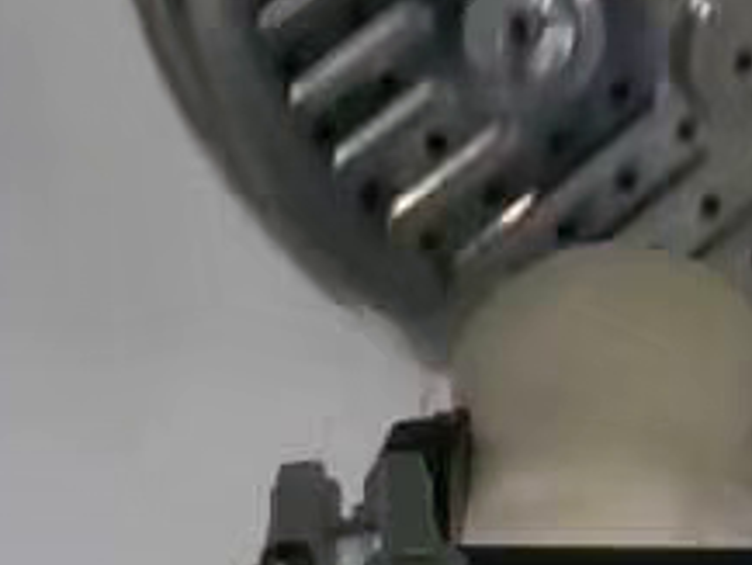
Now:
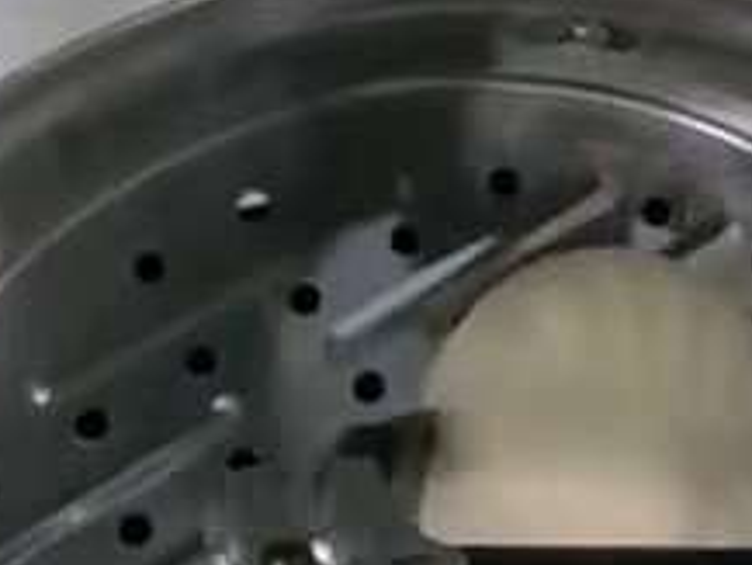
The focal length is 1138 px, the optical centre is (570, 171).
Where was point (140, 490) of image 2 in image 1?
out of view
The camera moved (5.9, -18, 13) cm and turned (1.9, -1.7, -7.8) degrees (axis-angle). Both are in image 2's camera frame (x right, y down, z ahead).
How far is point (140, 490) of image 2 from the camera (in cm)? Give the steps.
Match in image 1: out of view, so can't triangulate
Estimated depth ≈ 23.0 cm
